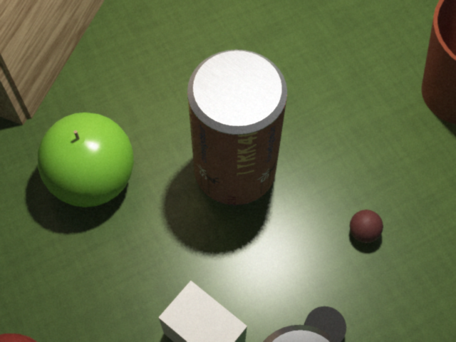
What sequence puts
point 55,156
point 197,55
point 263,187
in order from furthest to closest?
point 197,55
point 263,187
point 55,156

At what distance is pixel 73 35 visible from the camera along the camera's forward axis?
0.614 meters

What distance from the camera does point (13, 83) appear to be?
0.548m

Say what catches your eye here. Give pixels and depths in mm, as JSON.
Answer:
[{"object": "cap", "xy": [328, 321], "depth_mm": 505}, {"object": "ball", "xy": [366, 226], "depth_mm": 527}]

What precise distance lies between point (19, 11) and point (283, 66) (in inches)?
8.92

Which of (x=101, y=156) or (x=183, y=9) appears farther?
(x=183, y=9)

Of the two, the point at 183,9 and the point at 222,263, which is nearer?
the point at 222,263

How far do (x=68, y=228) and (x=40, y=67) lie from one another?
135 millimetres

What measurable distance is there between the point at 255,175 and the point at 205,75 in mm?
88

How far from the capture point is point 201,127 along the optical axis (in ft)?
1.530

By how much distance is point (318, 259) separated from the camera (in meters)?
0.540

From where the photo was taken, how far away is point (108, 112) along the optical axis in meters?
0.597

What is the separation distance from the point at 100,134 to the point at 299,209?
165 millimetres

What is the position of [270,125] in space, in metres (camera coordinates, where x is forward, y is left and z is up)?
(0.458, -0.027, 0.030)

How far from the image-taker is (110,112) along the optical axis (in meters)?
0.597

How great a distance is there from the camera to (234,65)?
47.2cm

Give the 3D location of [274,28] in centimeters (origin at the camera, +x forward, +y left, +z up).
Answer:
(63.7, -4.2, 12.8)

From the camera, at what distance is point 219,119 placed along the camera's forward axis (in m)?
0.454
